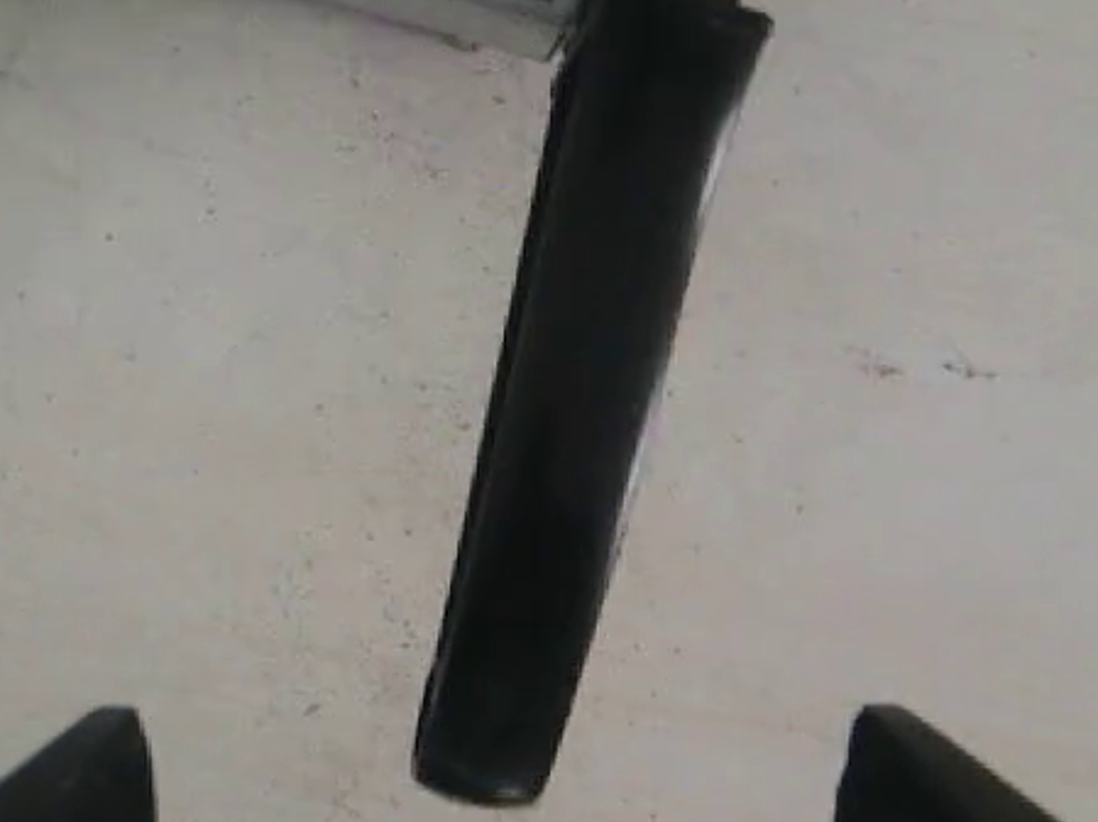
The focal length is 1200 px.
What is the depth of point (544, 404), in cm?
9.6
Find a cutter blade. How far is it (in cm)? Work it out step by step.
Pixel: (588, 373)
Endpoints: (504, 337), (662, 383)
Apparent size = √((662 − 504)² + (383 − 337)²) = 165 px
Physical size ≈ 1.3 cm
Distance = focal length × physical size / apparent size = 1200 × 1.3 / 165 = 9.5 cm
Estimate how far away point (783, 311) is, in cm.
21.4
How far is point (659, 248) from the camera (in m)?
0.094
